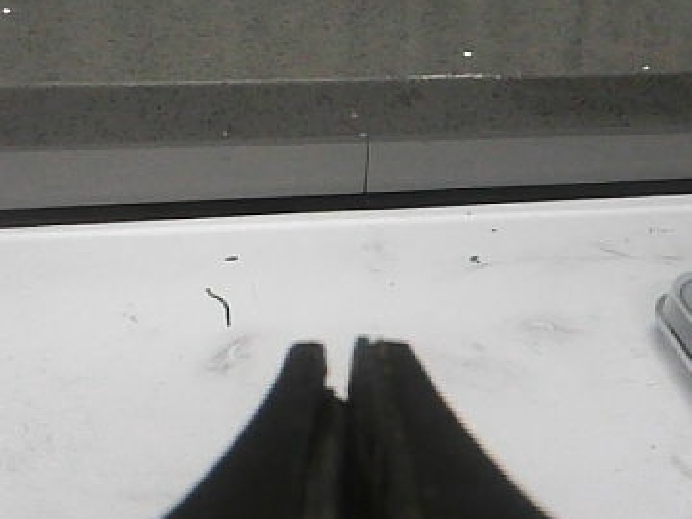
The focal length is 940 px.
camera depth of the spot at pixel (x=350, y=443) = 11.3 centimetres
camera depth of the spot at pixel (x=523, y=14) = 64.0 centimetres
camera depth of the spot at pixel (x=250, y=360) = 49.3 centimetres
camera depth of the spot at pixel (x=258, y=41) = 58.6 centimetres
camera depth of the spot at pixel (x=494, y=496) = 8.3 centimetres
camera depth of the spot at pixel (x=350, y=456) = 11.1 centimetres
lens-to-spot at pixel (x=156, y=456) distance = 44.0 centimetres
